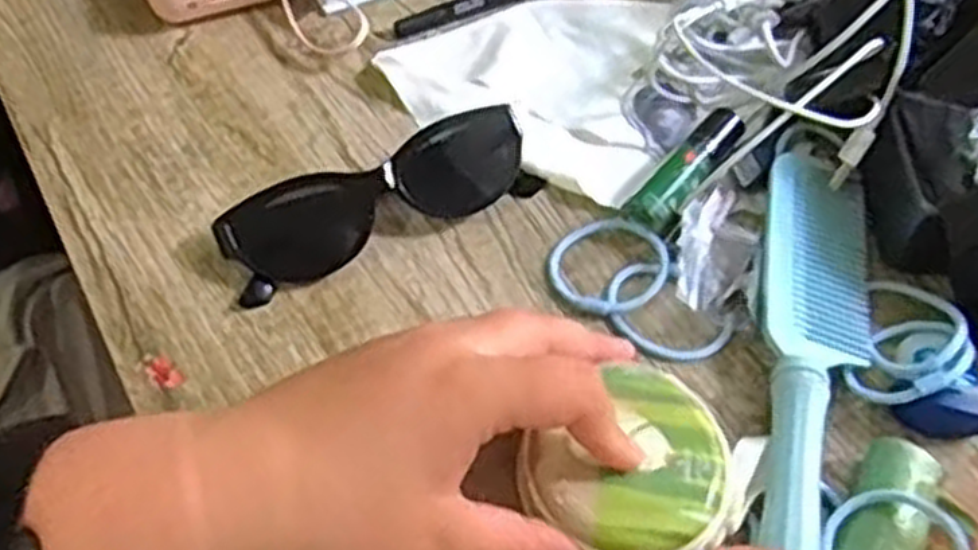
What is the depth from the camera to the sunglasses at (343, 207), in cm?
45.7
